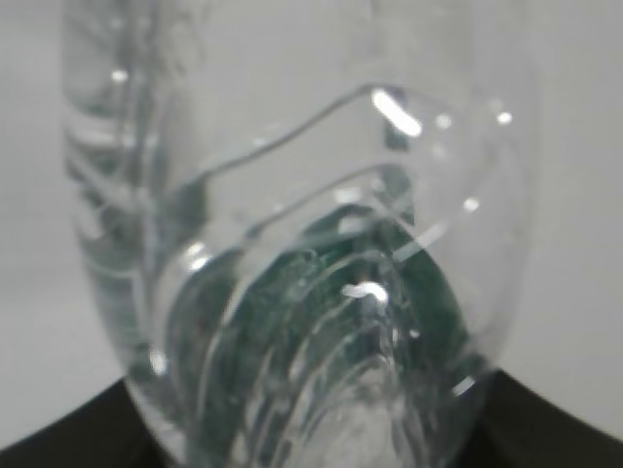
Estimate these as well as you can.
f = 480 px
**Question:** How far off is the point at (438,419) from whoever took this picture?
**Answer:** 85 mm

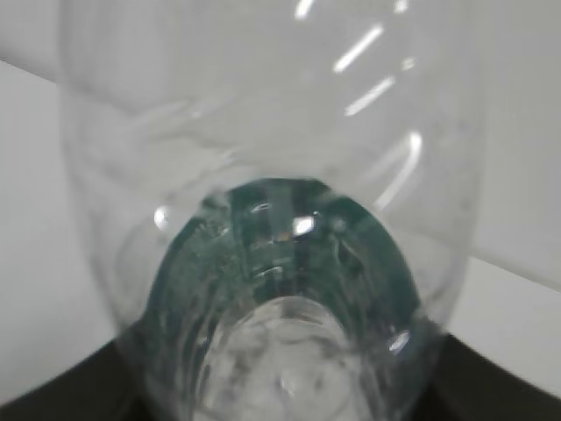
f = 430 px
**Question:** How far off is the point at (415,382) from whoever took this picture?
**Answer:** 71 mm

